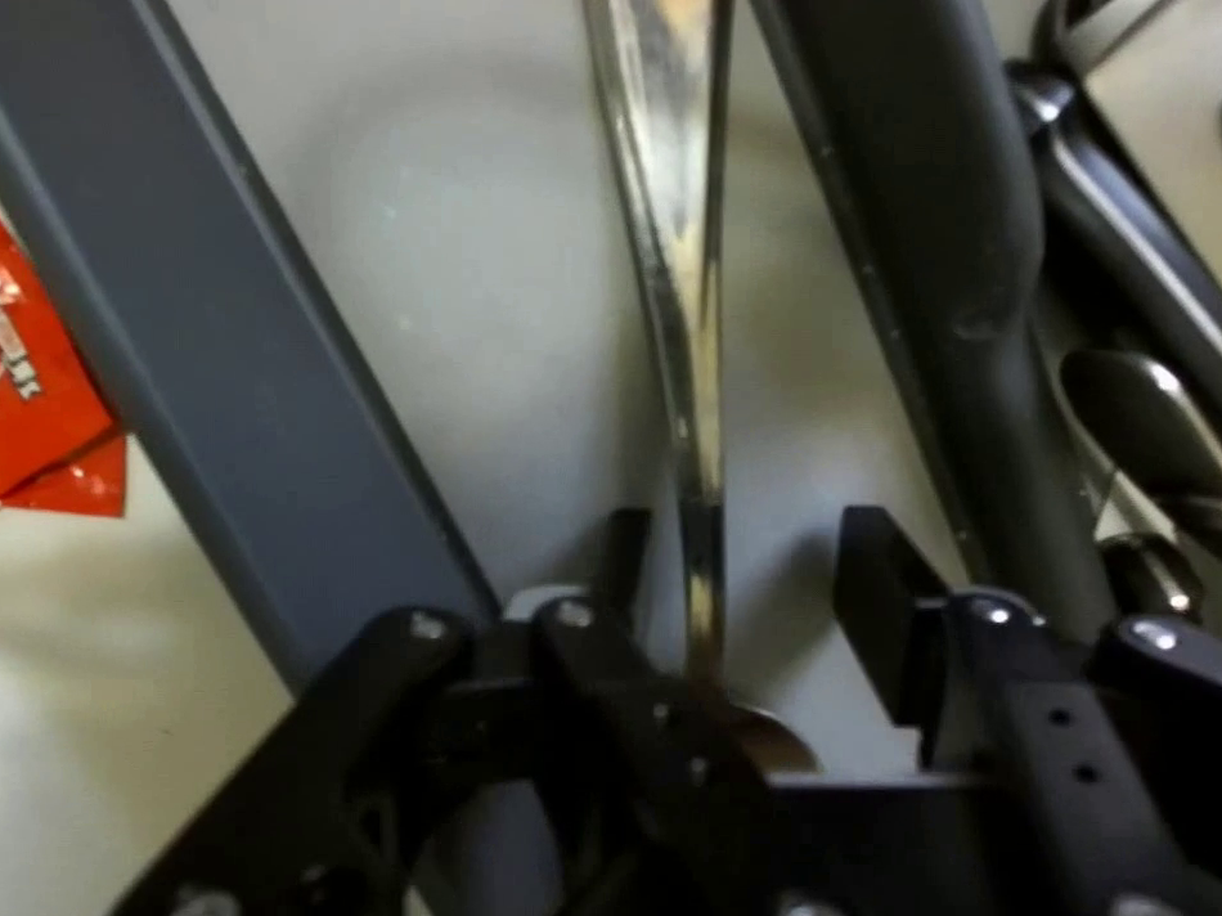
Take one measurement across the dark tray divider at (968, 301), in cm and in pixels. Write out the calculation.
Physical size ≈ 2.9 cm
Edges: (878, 336), (1039, 274)
Apparent size = √((1039 − 878)² + (336 − 274)²) = 173 px
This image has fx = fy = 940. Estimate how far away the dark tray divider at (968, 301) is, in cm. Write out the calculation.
Distance from the camera = focal length × physical size / apparent size = 940 × 2.9 / 173 = 15.8 cm
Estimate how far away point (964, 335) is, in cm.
15.3
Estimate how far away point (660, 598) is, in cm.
17.7
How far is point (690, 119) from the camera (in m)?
0.150
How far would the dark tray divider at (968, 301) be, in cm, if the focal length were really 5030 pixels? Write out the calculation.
Distance from the camera = focal length × physical size / apparent size = 5030 × 2.9 / 173 = 84.3 cm
